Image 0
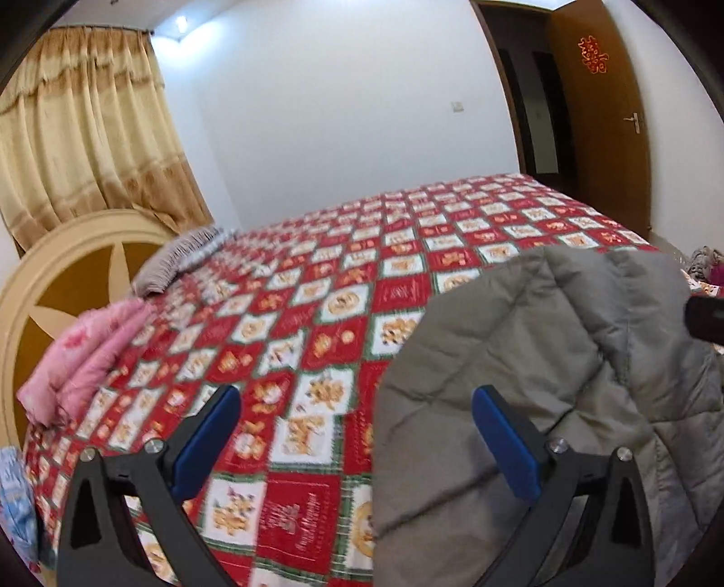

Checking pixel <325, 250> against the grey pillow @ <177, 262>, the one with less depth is pixel <325, 250>.
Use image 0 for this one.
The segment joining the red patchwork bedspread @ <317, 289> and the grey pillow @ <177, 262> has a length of 968 millimeters.
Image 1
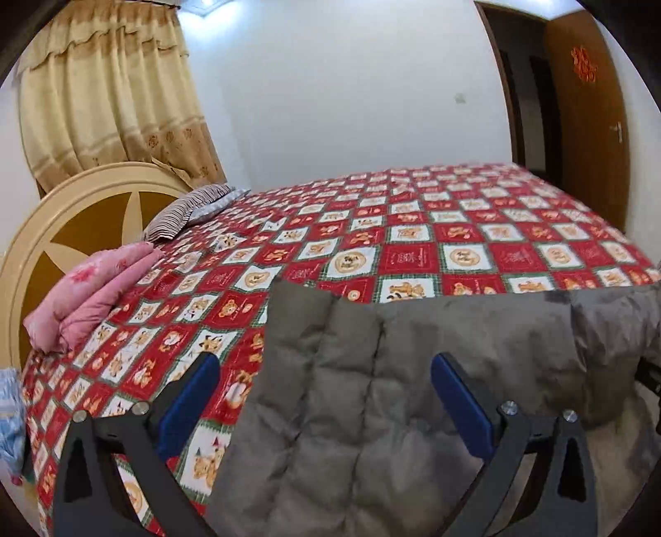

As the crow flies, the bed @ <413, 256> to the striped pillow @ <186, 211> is 1177 millimeters.
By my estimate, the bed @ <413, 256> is 397 millimeters from the camera.
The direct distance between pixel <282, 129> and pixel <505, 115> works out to 1993 millimeters.
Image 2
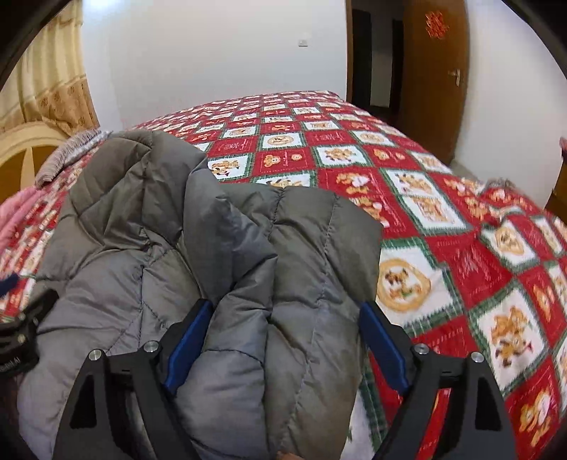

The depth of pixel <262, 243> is 107 millimeters.
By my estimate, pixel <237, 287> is 99 millimeters from the camera.
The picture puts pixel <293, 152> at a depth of 356 millimeters.
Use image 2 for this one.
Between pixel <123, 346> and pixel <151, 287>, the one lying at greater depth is pixel <151, 287>.
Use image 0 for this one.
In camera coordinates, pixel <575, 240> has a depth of 429 millimeters.
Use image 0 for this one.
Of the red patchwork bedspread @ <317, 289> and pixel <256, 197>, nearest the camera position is the red patchwork bedspread @ <317, 289>.
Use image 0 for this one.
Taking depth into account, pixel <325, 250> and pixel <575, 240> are 629 millimeters apart.
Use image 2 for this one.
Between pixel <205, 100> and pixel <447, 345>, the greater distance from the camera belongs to pixel <205, 100>.
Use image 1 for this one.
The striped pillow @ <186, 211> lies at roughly 1142 millimeters from the camera.
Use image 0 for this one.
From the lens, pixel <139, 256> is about 1186 millimeters away.
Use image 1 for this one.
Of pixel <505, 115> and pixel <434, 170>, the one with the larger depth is pixel <505, 115>.
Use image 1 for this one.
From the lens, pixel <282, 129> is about 1953 millimeters away.
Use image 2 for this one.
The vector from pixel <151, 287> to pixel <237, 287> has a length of 50 millimeters.
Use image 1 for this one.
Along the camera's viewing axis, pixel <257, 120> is 1944 millimeters out.
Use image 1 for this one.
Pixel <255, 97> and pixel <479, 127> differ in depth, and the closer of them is pixel <479, 127>.
